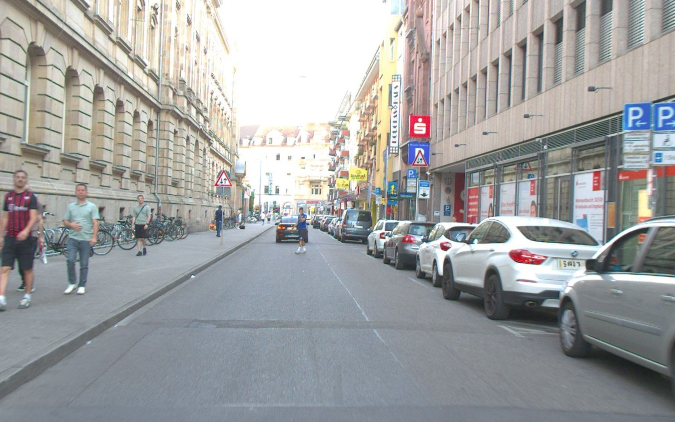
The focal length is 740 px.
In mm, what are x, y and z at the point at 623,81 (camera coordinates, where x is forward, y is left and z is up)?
(18238, -6988, 3032)

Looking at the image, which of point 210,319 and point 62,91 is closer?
point 210,319

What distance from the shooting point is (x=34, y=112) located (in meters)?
21.2

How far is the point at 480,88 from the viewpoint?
32.3 m

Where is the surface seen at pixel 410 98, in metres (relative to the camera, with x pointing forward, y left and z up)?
(50.55, -4.97, 7.37)

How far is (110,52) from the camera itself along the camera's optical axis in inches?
1139

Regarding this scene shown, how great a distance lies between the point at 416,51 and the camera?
155 ft

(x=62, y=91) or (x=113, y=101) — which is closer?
(x=62, y=91)

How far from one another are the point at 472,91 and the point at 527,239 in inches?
925

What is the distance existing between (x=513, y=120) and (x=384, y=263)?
696 cm

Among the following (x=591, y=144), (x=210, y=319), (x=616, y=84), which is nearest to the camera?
(x=210, y=319)

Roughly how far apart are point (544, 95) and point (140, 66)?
1894cm

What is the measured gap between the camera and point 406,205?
165ft

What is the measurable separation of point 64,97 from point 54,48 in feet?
9.22

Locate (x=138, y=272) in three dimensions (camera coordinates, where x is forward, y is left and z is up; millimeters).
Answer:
(17642, 4808, -1403)

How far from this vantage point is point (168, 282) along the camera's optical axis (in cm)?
1564

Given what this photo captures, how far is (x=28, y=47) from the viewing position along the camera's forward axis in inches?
781

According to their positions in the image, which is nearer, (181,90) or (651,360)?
(651,360)

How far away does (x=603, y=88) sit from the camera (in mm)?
19312

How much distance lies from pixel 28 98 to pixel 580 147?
15843 mm

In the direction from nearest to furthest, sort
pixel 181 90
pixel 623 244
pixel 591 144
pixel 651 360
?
pixel 651 360
pixel 623 244
pixel 591 144
pixel 181 90

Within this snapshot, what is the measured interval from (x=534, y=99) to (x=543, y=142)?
5.17ft

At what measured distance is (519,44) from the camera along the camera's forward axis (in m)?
26.9
